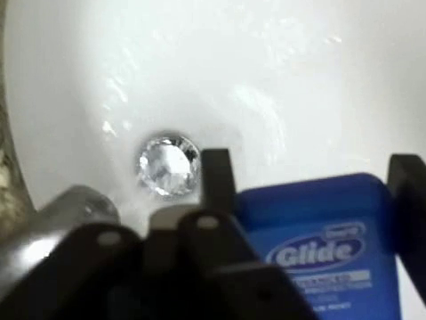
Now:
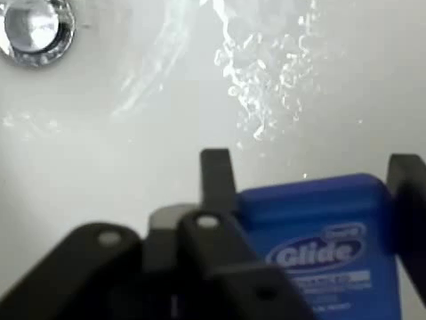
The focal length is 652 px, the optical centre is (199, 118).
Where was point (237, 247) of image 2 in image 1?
on the gripper
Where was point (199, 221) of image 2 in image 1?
on the gripper
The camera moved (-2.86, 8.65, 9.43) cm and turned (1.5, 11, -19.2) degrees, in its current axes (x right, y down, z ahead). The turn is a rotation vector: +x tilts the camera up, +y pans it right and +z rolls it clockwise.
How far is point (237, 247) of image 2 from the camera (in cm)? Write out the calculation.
Same point in image 1: it moves with the camera, so can't triangulate
Depth by eye ≈ 11.7 cm
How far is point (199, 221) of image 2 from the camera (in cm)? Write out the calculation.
Same point in image 1: it moves with the camera, so can't triangulate
Depth by eye ≈ 12.6 cm
